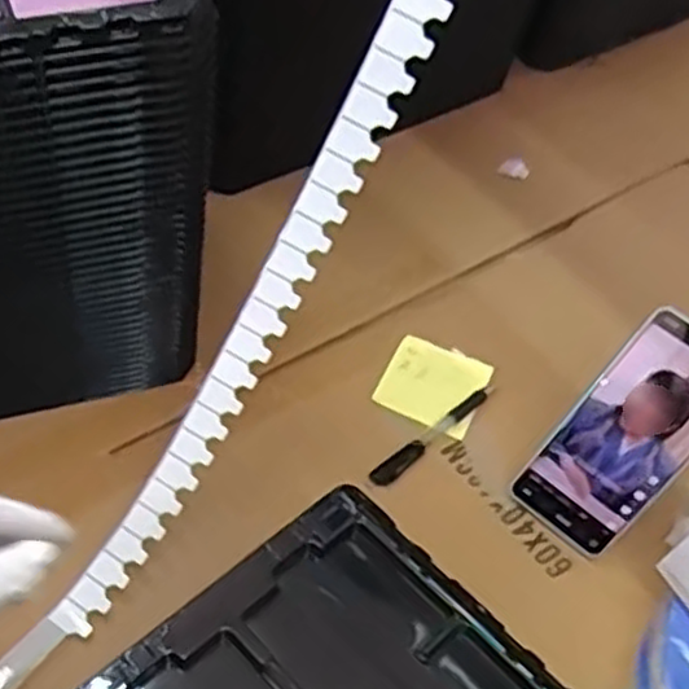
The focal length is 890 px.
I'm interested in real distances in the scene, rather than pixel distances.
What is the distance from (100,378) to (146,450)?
0.107 m

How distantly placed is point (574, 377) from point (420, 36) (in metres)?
0.336

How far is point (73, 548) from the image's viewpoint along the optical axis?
58.7cm

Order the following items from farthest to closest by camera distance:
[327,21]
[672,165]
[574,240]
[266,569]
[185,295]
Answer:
[672,165] → [574,240] → [327,21] → [185,295] → [266,569]

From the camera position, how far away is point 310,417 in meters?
0.667

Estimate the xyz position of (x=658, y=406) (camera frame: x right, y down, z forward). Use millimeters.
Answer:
(200, 44, 632)

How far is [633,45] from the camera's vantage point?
3.540 ft

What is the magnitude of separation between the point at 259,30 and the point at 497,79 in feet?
1.058

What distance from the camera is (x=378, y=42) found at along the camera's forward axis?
19.97 inches

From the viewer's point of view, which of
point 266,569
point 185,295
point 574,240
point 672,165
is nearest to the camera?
point 266,569

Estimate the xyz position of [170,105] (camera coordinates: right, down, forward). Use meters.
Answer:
(-0.096, -0.127, 0.488)

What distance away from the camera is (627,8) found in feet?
3.399

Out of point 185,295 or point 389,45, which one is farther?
point 185,295

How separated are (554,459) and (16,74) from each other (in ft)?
1.428

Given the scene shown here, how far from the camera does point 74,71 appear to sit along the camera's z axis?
439mm

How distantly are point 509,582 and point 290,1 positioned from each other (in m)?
0.449

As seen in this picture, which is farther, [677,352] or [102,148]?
[677,352]

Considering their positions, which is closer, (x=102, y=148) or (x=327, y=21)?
(x=102, y=148)

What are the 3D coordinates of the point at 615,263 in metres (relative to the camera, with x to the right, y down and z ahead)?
(0.221, -0.063, 0.823)

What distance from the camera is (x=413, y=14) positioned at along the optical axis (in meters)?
0.495

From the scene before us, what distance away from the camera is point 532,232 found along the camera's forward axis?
83.9 cm

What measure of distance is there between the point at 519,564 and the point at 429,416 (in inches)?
5.02

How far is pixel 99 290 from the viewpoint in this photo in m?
0.646
